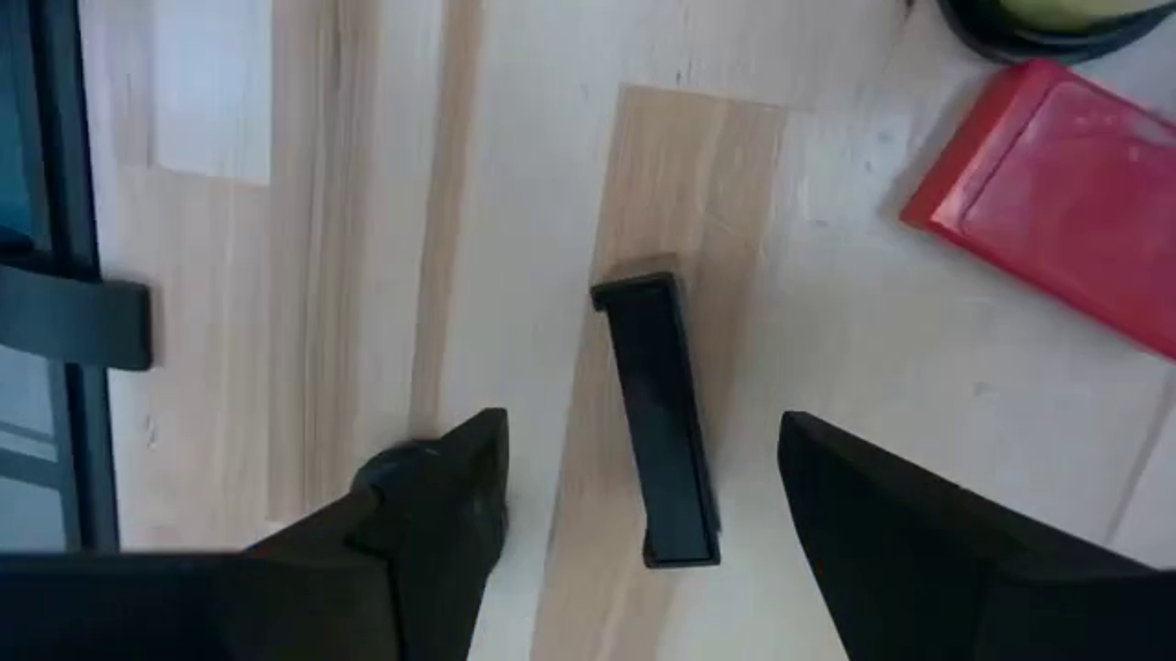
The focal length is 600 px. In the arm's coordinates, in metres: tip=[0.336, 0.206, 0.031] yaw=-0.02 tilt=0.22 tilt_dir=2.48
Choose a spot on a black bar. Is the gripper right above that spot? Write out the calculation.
Black bar: pixel (656, 421)
Going straight down, the gripper lands at: (648, 422)
Offset right in the picture ≈ 0.001 m
Offset up in the picture ≈ 0.001 m
Picture right, in the arm's axes = (cos(yaw), sin(yaw)) = (cos(-0.02), sin(-0.02)) = (1.000, -0.020)
Picture up, in the arm's axes = (-sin(yaw), cos(yaw)) = (0.020, 1.000)
Move = offset right * picture right + offset up * picture up = 0.001 * (1.000, -0.020) + 0.001 * (0.020, 1.000) = (0.001, 0.001) m
Goal = tip + move = (0.336, 0.206) + (0.001, 0.001) = (0.337, 0.207) m
Length of the move = sqrt(0.001^2 + 0.001^2) = 0.001 m
Lined up (within 0.02 m)? 0.001 < 0.02, so yes
